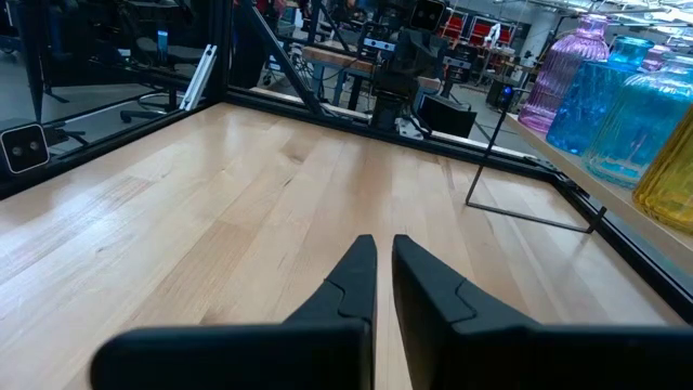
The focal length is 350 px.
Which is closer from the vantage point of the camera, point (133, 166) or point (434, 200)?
point (133, 166)

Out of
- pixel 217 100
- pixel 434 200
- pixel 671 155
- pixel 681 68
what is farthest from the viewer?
pixel 217 100

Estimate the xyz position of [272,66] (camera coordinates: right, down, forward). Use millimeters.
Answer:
(-166, -297, 807)

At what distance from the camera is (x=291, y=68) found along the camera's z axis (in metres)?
0.70

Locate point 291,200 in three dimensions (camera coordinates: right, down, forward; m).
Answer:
(-0.066, 0.007, 0.443)

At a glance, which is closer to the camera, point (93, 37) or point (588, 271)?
point (588, 271)

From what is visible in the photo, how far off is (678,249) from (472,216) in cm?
31.7

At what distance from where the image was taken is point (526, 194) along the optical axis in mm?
639

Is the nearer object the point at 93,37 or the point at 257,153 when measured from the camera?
the point at 257,153

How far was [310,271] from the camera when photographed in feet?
1.09

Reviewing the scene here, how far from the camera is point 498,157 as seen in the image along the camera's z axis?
2.477ft

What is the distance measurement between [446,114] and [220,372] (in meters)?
3.18

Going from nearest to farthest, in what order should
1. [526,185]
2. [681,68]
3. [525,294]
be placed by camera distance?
[681,68] < [525,294] < [526,185]

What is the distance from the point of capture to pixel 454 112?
2.97 meters

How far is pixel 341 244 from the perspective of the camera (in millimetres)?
381

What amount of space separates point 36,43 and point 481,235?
3.362ft

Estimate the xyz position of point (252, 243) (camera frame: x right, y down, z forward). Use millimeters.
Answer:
(-92, 48, 351)

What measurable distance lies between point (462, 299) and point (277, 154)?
522 millimetres

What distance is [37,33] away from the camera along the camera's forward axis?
783mm

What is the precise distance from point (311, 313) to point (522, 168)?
776 mm

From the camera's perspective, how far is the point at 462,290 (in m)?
0.07

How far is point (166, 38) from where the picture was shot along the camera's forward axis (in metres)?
0.76

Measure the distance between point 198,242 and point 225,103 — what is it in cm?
49.3
